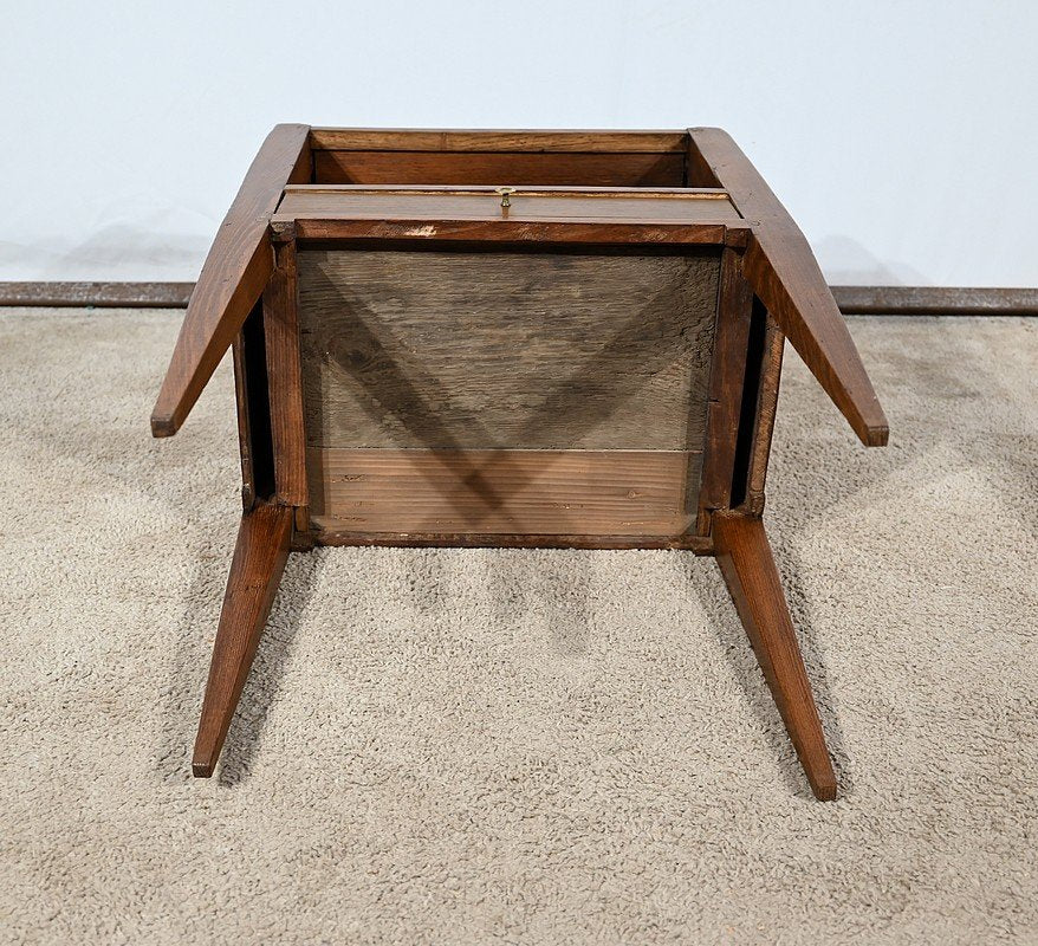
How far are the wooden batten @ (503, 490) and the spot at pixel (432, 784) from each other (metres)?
About 0.313 metres, straight-line.
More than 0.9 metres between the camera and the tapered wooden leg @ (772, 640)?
Yes
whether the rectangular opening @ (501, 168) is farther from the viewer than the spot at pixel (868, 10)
No
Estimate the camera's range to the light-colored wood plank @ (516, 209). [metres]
About 1.602 metres from the camera.
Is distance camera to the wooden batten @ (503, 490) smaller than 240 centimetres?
Yes
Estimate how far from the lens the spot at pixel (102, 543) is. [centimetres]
That's 178.9 centimetres.
